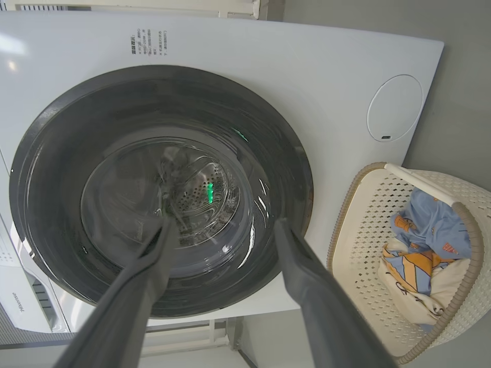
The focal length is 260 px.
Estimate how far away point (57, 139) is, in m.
0.328
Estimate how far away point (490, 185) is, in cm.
34.3
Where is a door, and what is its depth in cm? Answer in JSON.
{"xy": [59, 154], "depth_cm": 33.9}
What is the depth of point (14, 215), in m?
0.361
